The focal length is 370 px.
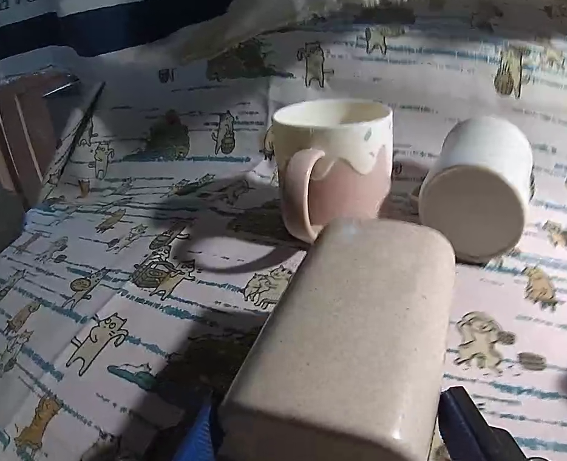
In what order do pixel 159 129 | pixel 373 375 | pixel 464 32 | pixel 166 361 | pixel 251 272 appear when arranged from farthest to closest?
pixel 159 129 → pixel 464 32 → pixel 251 272 → pixel 166 361 → pixel 373 375

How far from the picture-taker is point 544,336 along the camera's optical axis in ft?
0.55

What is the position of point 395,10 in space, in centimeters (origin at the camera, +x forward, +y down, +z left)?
(38.5, -27.6, -12.3)

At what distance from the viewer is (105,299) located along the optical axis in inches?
9.74

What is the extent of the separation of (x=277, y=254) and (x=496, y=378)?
0.547ft

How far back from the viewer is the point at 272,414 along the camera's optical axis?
0.09 m

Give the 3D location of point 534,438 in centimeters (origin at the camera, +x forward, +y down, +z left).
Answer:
(11.8, 8.9, -11.0)

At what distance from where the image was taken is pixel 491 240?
0.21 metres

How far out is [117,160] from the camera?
0.49 m

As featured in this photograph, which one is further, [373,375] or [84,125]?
[84,125]

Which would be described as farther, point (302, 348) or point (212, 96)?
point (212, 96)

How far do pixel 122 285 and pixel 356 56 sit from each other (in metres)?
0.29

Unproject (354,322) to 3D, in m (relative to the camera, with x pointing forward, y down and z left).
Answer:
(0.109, 0.028, -0.022)

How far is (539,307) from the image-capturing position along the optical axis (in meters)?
0.19

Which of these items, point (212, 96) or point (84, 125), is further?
point (84, 125)

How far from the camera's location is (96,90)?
1.472ft

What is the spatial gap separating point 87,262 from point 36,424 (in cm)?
16.7

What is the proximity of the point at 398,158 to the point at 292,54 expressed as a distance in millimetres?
157

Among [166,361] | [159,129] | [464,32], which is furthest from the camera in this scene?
[159,129]

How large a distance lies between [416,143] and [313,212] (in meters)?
0.17

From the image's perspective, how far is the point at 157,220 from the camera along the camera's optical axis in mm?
346

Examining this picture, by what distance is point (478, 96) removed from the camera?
29.9cm

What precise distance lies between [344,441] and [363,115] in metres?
0.23
